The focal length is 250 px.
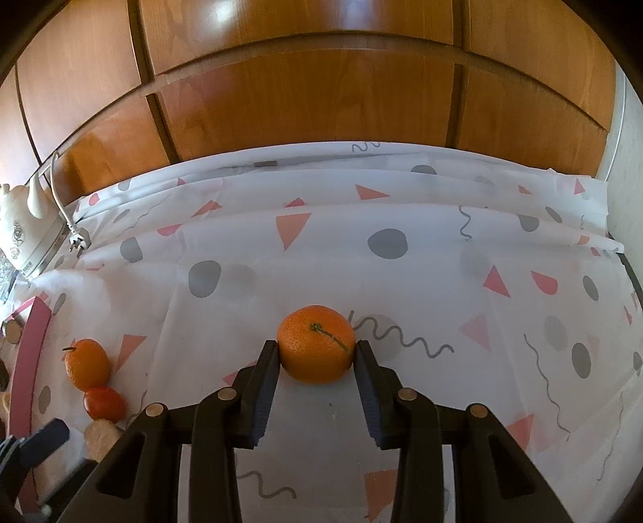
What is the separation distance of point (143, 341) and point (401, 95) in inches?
13.80

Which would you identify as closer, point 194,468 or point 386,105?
point 194,468

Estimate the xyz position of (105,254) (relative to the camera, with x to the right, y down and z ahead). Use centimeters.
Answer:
(-22.9, -2.8, 19.5)

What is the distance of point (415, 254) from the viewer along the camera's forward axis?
17.1 cm

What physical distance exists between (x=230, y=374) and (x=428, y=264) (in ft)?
0.492

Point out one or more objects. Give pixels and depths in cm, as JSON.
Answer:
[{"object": "small mandarin", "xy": [316, 349], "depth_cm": 10.9}]

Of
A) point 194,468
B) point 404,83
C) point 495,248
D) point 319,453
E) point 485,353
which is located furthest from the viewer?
point 404,83

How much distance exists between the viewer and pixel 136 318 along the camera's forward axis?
0.512 feet

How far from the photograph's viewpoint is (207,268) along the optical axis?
6.93 inches

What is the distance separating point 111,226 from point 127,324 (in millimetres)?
200

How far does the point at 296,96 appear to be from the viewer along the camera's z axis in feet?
0.747

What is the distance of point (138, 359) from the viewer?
5.34 inches

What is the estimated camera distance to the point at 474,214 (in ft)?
0.521

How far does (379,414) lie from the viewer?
0.235ft

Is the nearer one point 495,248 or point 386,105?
point 495,248

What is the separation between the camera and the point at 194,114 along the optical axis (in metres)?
0.236

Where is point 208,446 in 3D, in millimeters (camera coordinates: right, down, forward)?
(-29, 45, 52)

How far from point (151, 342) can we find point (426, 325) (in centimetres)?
18.7
